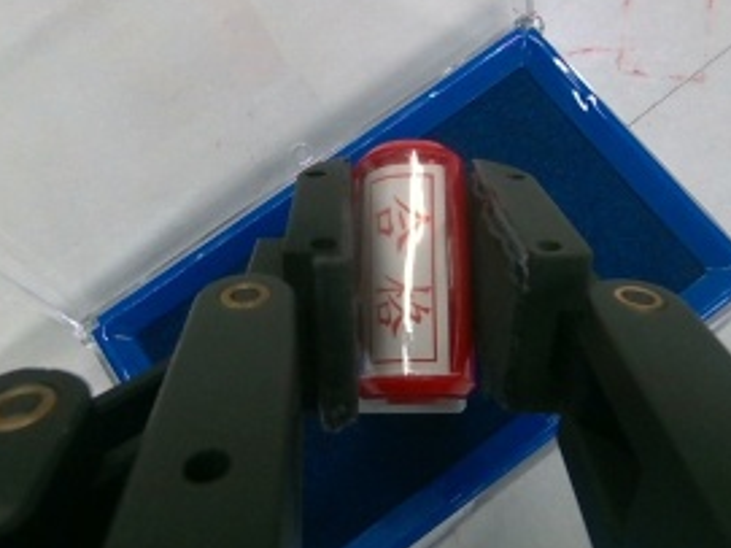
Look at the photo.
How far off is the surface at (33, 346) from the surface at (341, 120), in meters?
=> 0.103 meters.
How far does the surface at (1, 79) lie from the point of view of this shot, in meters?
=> 0.175 meters.
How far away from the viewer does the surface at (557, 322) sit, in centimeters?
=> 8.3 centimeters.
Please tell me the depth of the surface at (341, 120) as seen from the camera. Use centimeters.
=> 16.3 centimeters.
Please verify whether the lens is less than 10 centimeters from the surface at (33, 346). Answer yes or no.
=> No.
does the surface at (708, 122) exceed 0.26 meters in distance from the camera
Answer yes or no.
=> No.
